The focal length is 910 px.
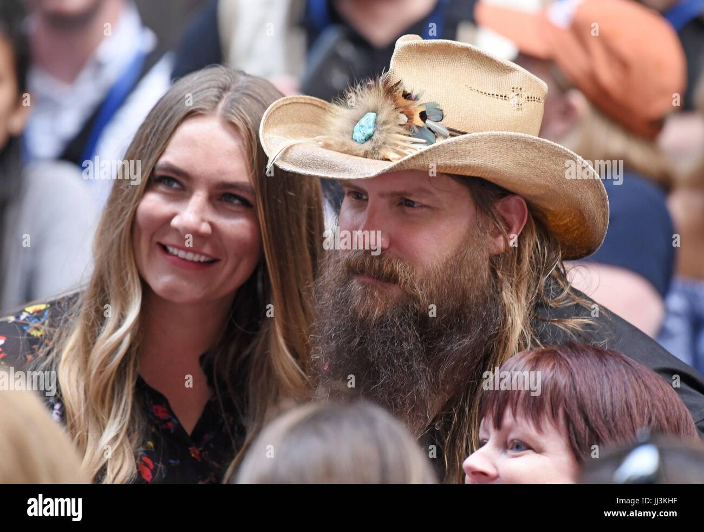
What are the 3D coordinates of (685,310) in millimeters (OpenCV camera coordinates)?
(1702, 229, 4668)

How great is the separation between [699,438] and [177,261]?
5.49 ft

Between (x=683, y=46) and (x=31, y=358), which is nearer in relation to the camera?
(x=31, y=358)

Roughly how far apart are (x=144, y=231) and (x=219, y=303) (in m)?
0.39

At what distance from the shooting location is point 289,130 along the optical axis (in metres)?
3.10

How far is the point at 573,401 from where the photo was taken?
2.18 m

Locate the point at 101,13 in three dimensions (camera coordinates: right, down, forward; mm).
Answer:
(-1469, -1480, 5363)

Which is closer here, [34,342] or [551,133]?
[34,342]

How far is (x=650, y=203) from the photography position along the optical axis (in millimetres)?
4242

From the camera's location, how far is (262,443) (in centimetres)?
178

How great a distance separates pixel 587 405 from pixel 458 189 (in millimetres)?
862

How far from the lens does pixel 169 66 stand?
16.9 ft

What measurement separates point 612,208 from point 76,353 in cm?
243

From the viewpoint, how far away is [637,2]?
15.2 ft

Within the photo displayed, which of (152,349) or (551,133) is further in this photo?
(551,133)

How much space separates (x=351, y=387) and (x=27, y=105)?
322cm

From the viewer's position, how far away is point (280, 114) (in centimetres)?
307

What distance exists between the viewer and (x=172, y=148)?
3.02m

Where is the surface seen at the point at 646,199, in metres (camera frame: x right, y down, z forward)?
(1.37, -0.31, 4.25)

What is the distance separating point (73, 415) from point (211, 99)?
1132mm

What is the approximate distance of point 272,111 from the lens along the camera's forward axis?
302 cm
